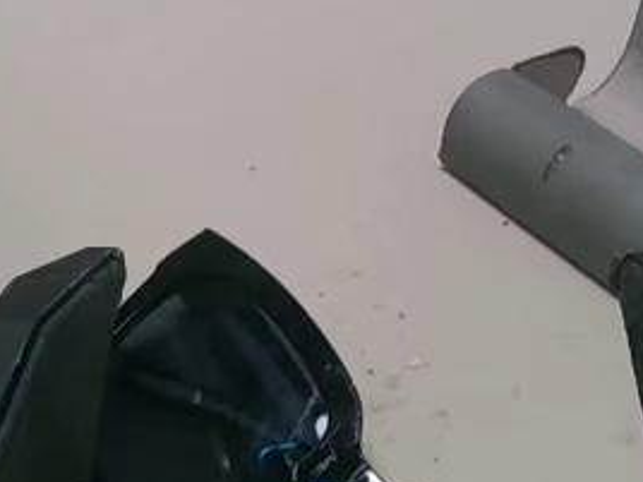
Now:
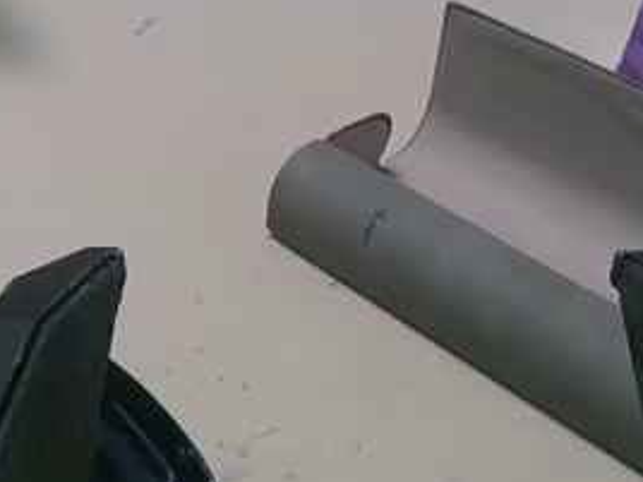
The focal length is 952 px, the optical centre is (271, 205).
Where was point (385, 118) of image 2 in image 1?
[578, 53]
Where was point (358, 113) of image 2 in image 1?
[550, 46]
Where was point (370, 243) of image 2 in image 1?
[550, 181]
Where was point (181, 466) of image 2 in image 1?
[327, 383]
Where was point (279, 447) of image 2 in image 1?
[432, 381]
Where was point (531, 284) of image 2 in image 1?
out of view
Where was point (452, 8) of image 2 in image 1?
out of view
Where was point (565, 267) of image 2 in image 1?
out of view
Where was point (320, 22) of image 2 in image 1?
out of view
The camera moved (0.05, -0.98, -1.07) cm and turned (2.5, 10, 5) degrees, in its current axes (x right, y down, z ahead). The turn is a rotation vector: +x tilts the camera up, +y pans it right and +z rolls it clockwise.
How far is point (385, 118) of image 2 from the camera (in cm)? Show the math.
In image 1: (578, 53)
Lens distortion: small
Corrected for the turn = (578, 53) rotated by (-2.5, -10, -5) degrees = (390, 82)
Shift in y = 82 - 118 = -36 px
Pixels from centre = 82 - 205 = -123 px
Depth = (focal length * move down - pixels from centre * move ahead) / shift = (952 * (-0.98) - (-123) * (-1.07)) / (-36) = (-932.96 - 131.61) / (-36) = -1064.57 / (-36) = 29.6 cm
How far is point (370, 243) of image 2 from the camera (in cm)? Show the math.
In image 1: (550, 181)
Lens distortion: small
Corrected for the turn = (550, 181) rotated by (-2.5, -10, -5) degrees = (376, 206)
Shift in y = 206 - 243 = -37 px
Pixels from centre = 206 - 205 = 1 px
Depth = (focal length * move down - pixels from centre * move ahead) / shift = (952 * (-0.98) - 1 * (-1.07)) / (-37) = (-932.96 - (-1.07)) / (-37) = -931.89 / (-37) = 25.2 cm
